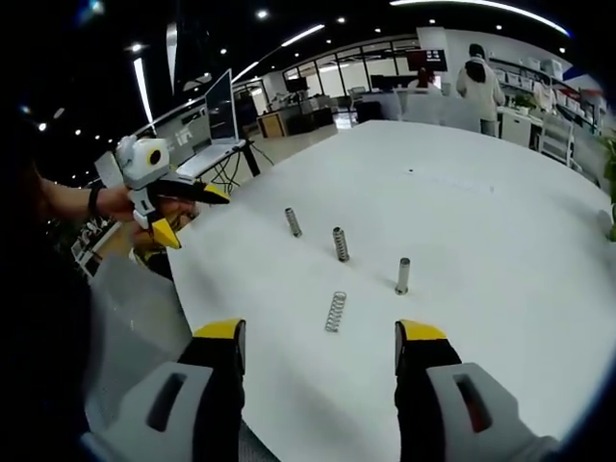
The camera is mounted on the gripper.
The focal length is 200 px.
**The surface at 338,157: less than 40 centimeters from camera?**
Nope

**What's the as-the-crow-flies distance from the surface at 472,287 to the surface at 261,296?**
The 3D distance between the surface at 472,287 and the surface at 261,296 comes to 30.1 centimeters.

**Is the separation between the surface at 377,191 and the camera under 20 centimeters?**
Nope

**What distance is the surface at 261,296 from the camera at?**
The z-distance from the camera to the surface at 261,296 is 28.8 centimeters.

